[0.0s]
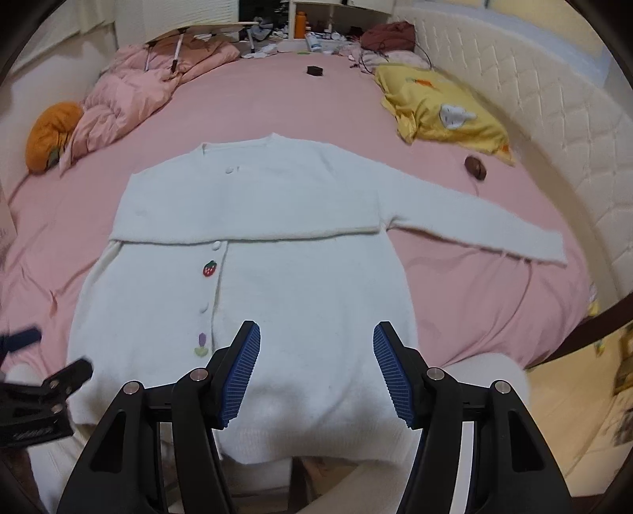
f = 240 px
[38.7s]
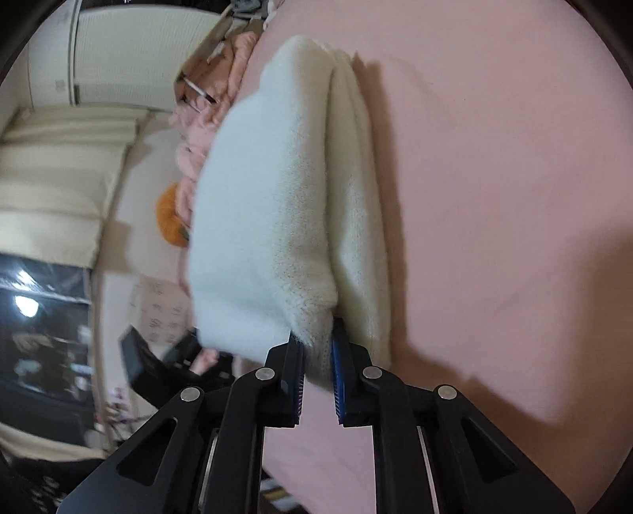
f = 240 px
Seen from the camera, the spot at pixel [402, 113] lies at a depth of 11.6 cm.
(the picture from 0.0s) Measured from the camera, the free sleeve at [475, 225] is 36.0 cm away.
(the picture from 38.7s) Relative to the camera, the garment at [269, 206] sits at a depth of 11.8 cm.
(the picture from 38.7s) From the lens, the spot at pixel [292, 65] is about 11.9 cm away.
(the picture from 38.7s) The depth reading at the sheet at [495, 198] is 7.3 cm.
